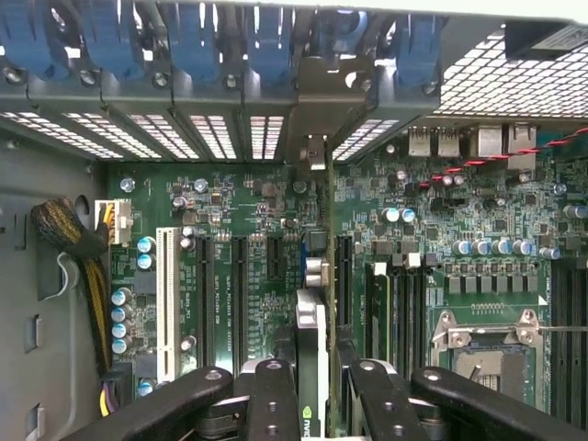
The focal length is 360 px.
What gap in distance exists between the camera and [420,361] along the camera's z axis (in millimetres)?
223

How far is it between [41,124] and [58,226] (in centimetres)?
3.9

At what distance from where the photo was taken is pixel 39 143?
0.152m

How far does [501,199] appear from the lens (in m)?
0.218

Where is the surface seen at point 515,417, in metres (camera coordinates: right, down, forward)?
(0.050, 0.043, 0.080)

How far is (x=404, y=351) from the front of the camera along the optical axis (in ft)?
0.730

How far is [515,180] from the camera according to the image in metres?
0.223

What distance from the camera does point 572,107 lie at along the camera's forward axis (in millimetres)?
177

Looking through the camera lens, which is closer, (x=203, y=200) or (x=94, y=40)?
(x=94, y=40)

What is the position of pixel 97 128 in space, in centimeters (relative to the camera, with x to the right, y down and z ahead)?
(-7.4, -3.7, 13.5)

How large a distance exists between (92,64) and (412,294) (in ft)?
0.650

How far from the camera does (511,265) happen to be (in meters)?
0.230

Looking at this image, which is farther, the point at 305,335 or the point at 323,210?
the point at 323,210

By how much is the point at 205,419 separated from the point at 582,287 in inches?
10.10

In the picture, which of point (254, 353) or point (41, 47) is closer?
point (41, 47)

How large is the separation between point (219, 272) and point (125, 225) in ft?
0.190

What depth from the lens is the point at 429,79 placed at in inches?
4.21
